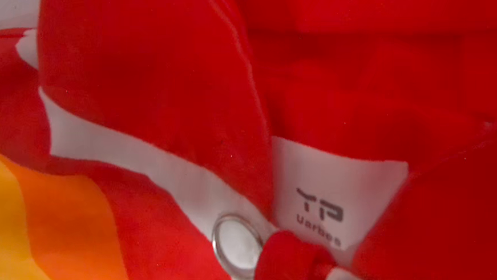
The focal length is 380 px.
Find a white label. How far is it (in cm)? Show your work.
Location: (355, 201)
Opposite edges: (323, 244), (340, 156)
Apparent size = sqrt((340 - 323)**2 + (244 - 156)**2) = 90 px
True size ~ 2.7 cm
Depth = focal length * true size / apparent size = 380 * 2.7 / 90 = 11.4 cm
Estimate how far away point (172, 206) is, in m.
0.146
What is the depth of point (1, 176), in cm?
17.5
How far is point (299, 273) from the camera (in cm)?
11.6
